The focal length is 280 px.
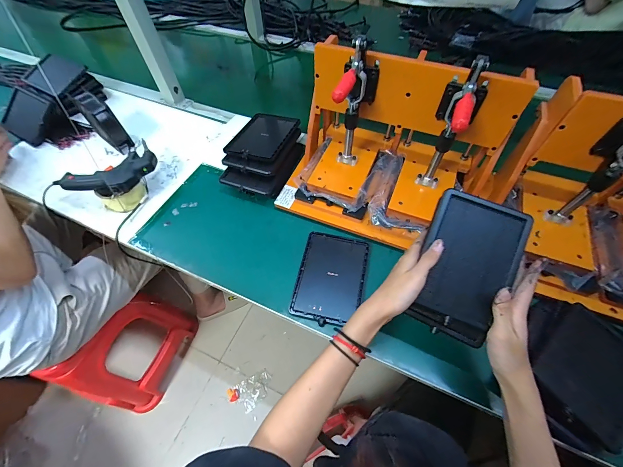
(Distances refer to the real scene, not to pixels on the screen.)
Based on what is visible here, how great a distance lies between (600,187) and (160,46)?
92.6 centimetres

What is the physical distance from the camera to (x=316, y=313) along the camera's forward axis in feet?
1.552

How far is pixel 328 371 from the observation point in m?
0.331

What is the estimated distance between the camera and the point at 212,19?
1.080 meters

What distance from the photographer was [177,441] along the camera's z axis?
100.7 centimetres

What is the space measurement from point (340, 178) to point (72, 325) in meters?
0.698

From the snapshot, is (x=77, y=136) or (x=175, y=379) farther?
(x=175, y=379)

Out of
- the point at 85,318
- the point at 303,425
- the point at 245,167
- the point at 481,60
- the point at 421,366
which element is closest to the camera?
the point at 303,425

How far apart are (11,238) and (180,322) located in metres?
0.668

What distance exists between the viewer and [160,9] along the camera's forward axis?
108.7 cm

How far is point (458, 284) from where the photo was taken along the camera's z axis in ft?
1.200

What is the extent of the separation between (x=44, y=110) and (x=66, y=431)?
1.077 meters

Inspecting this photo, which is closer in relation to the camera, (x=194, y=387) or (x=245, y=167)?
(x=245, y=167)

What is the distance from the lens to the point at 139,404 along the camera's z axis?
1026 millimetres

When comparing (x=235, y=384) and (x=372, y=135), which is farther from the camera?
(x=235, y=384)

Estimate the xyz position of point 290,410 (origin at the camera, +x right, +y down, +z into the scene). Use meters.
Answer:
(-0.023, 0.196, 0.312)

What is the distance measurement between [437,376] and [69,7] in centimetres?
197.4

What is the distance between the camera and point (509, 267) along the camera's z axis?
0.357 metres

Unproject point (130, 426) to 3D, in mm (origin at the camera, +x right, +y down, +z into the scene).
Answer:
(-663, 706, 1029)

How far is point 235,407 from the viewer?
1045 mm

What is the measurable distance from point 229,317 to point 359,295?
0.847 metres

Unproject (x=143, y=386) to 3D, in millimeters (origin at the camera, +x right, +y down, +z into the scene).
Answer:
(-582, 527, 973)

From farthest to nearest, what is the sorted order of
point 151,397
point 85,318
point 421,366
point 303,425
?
point 151,397 → point 85,318 → point 421,366 → point 303,425
